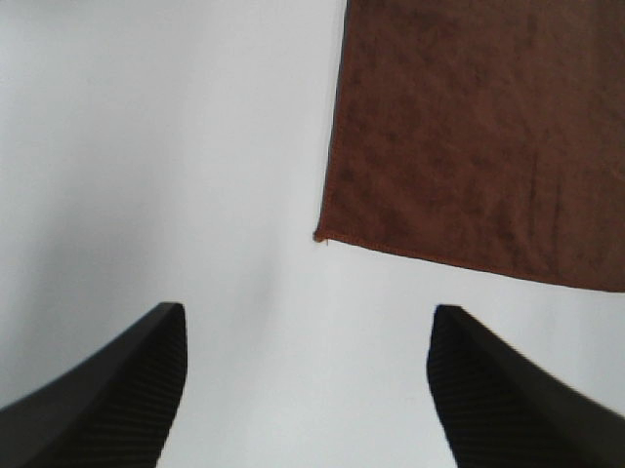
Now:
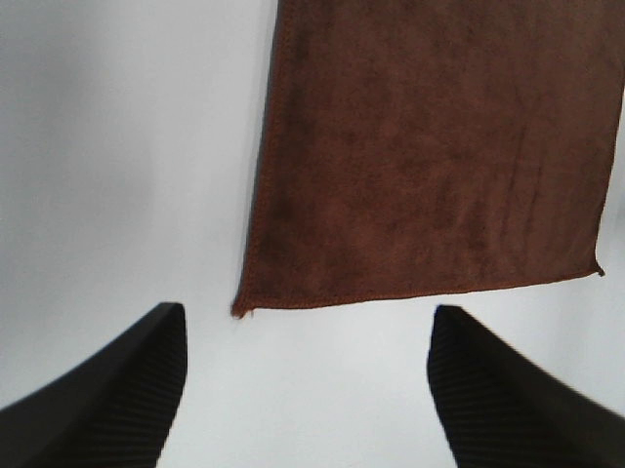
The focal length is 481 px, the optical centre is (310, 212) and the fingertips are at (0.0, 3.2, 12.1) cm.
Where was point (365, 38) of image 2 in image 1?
[398, 77]
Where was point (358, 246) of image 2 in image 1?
[403, 212]
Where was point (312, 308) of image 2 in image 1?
[370, 249]
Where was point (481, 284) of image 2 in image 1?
[515, 271]
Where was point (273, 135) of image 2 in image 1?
[339, 126]
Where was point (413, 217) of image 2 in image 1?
[446, 201]
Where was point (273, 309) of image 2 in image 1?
[342, 243]
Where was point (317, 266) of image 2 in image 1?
[373, 220]
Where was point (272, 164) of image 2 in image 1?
[339, 143]
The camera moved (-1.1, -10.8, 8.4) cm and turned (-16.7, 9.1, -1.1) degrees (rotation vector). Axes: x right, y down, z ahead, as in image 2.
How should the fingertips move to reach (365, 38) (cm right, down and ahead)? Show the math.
Match in image 1: (398, 77)
Lens distortion: small
Without the rotation = (398, 77) rotated by (16.7, -9.1, 1.1) degrees = (331, -88)
Disparity in y = -88 - 38 = -126 px
Pixels from centre = -88 - 212 = -300 px
Depth = (focal length · move down - pixels from centre · move ahead) / disparity = (481 · (-10.8) - (-300) · 8.4) / (-126) = (-5194.8 - (-2520)) / (-126) = -2674.8 / (-126) = 21.2 cm
Right of the camera = (x - centre x) · depth / focal length = (365 - 310) · 21.2 / 481 = 2.4 cm
Down from the camera = (y - centre y) · depth / focal length = (38 - 212) · 21.2 / 481 = -7.7 cm
Offset = (right, down, depth) - fingertips = (2.4, -7.7, 21.2) - (0.0, 3.2, 12.1) = (2.4, -10.9, 9.1) cm
Between the fingers? no
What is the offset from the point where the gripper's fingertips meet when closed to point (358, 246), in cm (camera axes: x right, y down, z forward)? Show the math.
Match in image 1: (403, 212)
Lens distortion: small
Without the rotation = (403, 212) rotated by (16.7, -9.1, 1.1) degrees = (329, 70)
Disparity in y = 70 - 246 = -176 px
Pixels from centre = 70 - 212 = -142 px
Depth = (focal length · move down - pixels from centre · move ahead) / disparity = (481 · (-10.8) - (-142) · 8.4) / (-176) = (-5194.8 - (-1192.8)) / (-176) = -4002 / (-176) = 22.7 cm
Right of the camera = (x - centre x) · depth / focal length = (358 - 310) · 22.7 / 481 = 2.3 cm
Down from the camera = (y - centre y) · depth / focal length = (246 - 212) · 22.7 / 481 = 1.6 cm
Offset = (right, down, depth) - fingertips = (2.3, 1.6, 22.7) - (0.0, 3.2, 12.1) = (2.3, -1.6, 10.6) cm
Between the fingers? no
